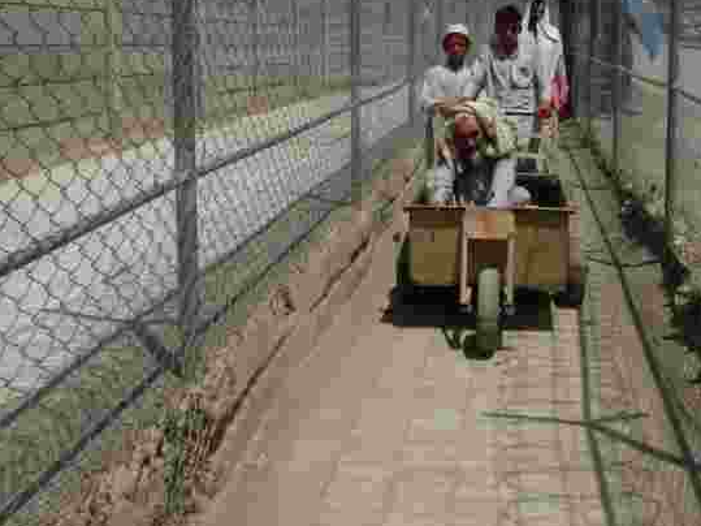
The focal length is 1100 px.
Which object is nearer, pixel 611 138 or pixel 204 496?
pixel 204 496

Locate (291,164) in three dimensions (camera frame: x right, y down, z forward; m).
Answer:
(-0.38, -0.64, 7.19)

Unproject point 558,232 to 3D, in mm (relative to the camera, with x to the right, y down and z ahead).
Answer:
(1139, -167, 5991)

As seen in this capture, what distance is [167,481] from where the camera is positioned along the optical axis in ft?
11.7

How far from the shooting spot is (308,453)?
4.56 metres

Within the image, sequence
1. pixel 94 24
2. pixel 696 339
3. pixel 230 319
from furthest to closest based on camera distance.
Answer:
pixel 94 24 → pixel 696 339 → pixel 230 319

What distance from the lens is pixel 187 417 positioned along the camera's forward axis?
385cm

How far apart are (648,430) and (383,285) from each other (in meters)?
3.06

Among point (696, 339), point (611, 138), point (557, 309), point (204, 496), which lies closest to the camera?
point (204, 496)

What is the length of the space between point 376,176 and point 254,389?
4.73 metres

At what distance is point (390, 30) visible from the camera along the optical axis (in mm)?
11676

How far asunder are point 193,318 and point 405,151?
763 centimetres

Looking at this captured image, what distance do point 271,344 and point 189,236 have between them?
4.32 ft

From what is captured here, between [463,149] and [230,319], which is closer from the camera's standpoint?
[230,319]

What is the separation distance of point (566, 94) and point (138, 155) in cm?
464

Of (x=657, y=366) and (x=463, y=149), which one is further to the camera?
(x=463, y=149)

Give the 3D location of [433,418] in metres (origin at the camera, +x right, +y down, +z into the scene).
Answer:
(0.38, 0.70, 4.96)

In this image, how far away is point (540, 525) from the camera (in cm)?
383

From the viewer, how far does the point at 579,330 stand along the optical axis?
6.40 metres

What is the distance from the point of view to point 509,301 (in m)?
5.92

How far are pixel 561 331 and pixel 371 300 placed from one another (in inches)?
53.3

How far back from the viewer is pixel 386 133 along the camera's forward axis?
11.2 m

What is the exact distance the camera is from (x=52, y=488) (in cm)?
300
